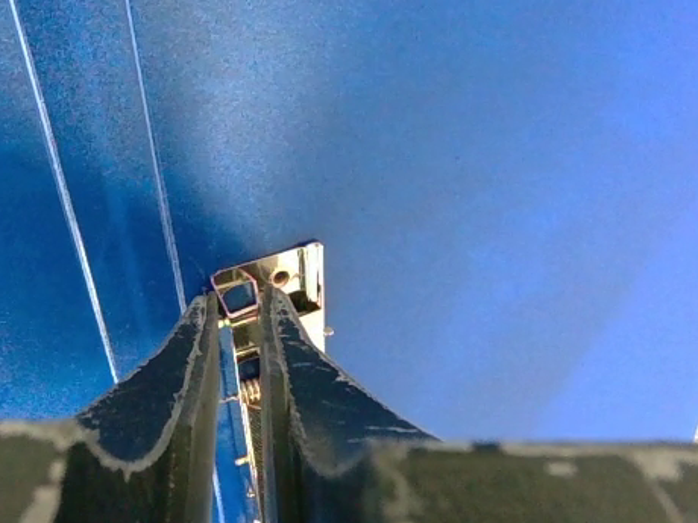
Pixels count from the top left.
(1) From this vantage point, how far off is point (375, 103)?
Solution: ~13.8 cm.
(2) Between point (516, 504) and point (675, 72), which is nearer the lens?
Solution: Point (516, 504).
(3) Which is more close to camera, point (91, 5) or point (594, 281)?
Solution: Point (91, 5).
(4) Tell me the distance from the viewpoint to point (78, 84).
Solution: ~10.4 cm.
